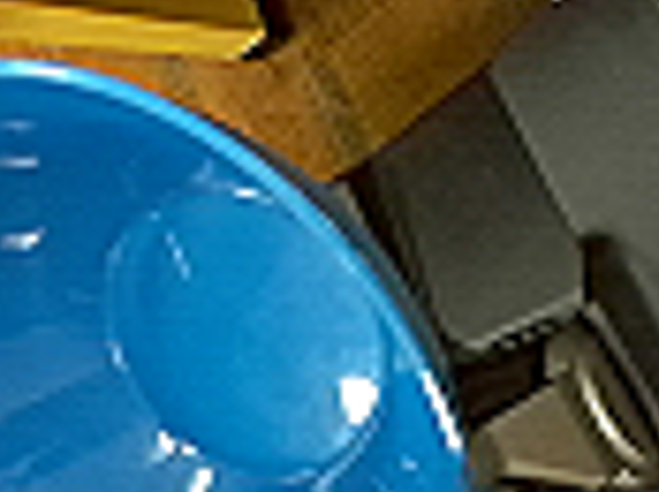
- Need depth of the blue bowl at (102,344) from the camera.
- 20.5 centimetres
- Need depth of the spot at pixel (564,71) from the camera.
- 54.2 centimetres
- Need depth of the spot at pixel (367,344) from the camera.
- 18.0 centimetres
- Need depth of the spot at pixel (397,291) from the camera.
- 12.4 centimetres
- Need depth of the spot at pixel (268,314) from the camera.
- 19.1 centimetres
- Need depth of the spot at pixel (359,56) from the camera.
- 99.2 centimetres
